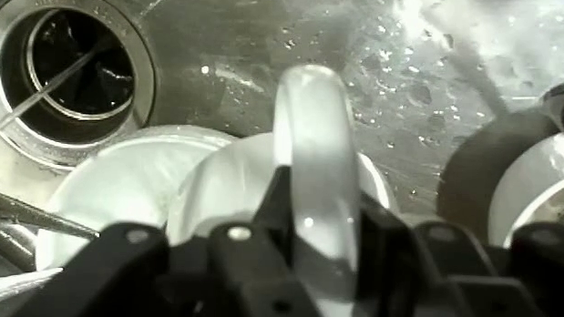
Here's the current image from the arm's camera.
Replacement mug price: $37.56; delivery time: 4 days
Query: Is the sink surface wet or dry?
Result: The sink surface is wet, with water droplets on it.
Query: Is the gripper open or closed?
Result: Closed around a white handle
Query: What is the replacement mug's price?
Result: The replacement mug costs $37.56.
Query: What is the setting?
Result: It is the inside of a metal kitchen sink.
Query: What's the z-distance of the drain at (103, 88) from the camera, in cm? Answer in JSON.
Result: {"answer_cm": 42.3}
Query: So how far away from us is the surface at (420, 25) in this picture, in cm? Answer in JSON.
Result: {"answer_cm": 37.0}
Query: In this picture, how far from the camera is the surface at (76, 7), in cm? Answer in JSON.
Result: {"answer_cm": 38.2}
